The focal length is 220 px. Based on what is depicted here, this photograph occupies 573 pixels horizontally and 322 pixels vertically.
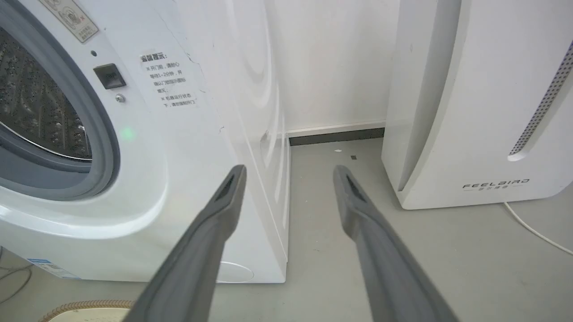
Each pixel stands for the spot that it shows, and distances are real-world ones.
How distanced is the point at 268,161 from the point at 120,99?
247 millimetres

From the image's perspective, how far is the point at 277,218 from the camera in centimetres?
44.2

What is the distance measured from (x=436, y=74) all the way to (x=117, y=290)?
846mm

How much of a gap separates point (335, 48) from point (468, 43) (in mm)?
398

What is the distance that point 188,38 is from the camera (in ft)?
0.549

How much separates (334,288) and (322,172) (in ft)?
1.165

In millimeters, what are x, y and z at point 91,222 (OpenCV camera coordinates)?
(-348, 115, 383)

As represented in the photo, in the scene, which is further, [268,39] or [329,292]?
[268,39]

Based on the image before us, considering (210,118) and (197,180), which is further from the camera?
(197,180)

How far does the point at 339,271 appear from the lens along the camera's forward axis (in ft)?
1.630

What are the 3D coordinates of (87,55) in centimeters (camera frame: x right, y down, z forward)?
(-18.2, -9.6, 19.4)

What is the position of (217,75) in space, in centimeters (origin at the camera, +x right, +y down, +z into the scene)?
(-6.6, -8.3, 21.6)

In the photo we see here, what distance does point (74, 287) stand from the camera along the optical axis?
0.564 metres

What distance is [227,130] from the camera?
0.744 feet

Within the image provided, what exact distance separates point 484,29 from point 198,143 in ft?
1.286

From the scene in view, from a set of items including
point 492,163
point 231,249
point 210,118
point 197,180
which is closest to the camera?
point 210,118

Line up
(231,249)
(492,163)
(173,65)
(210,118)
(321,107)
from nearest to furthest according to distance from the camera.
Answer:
(173,65), (210,118), (231,249), (492,163), (321,107)

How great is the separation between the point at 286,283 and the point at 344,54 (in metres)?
0.634

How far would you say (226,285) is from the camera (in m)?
0.511

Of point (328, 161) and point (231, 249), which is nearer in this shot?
point (231, 249)

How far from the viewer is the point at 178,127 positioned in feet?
0.714

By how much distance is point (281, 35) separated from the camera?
0.624 meters

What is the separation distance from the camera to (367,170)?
710 millimetres
